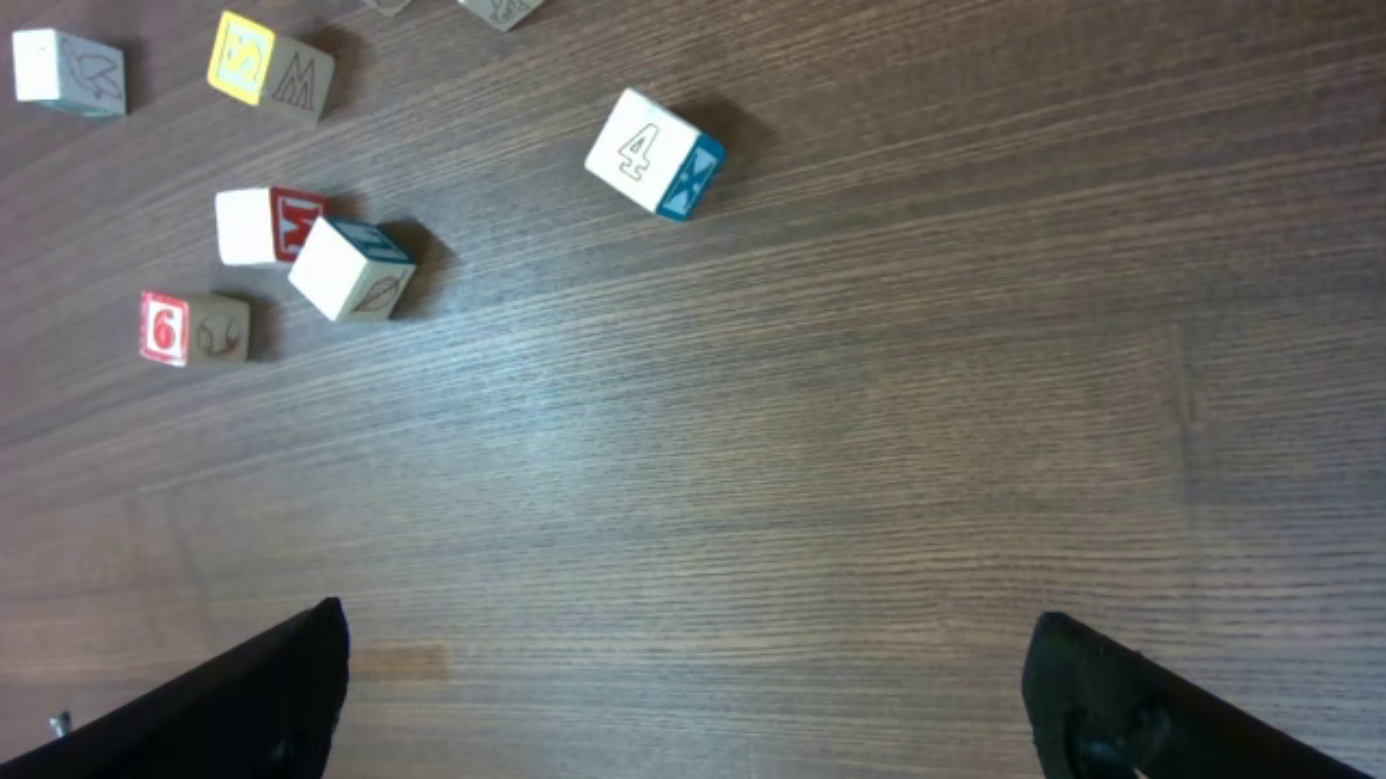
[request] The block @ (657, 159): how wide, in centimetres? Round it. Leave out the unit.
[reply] 4
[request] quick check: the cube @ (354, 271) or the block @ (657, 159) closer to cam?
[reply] block
